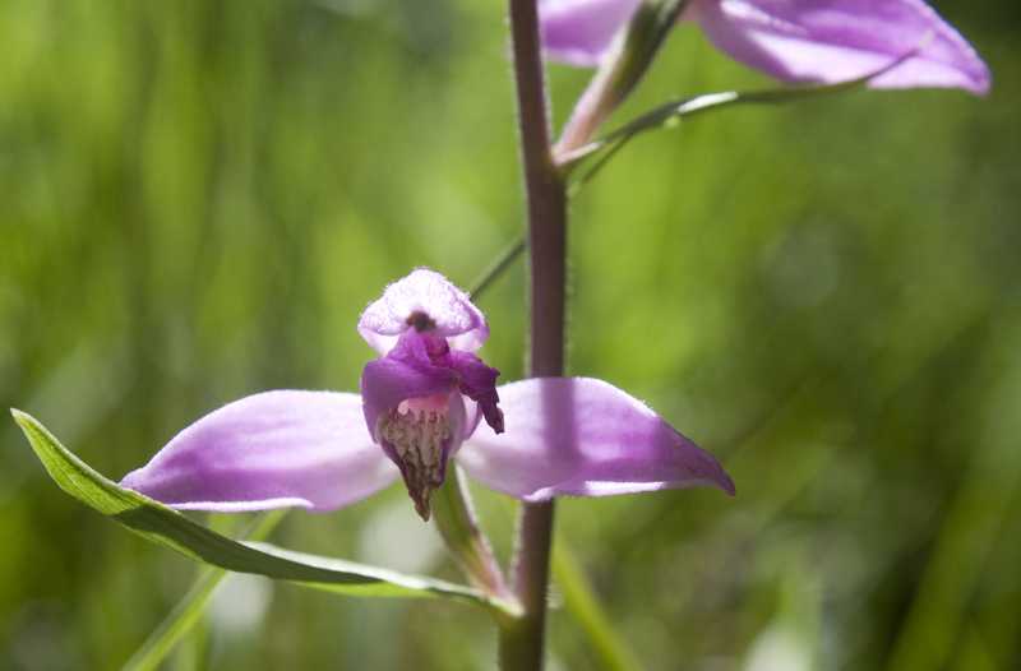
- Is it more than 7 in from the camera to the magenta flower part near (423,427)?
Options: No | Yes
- No
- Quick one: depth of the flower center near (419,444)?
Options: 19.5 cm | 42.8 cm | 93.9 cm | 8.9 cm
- 8.9 cm
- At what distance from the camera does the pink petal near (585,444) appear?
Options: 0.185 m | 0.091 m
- 0.091 m
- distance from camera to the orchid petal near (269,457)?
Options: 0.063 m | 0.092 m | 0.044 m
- 0.092 m
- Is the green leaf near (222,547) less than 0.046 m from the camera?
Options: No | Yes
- No
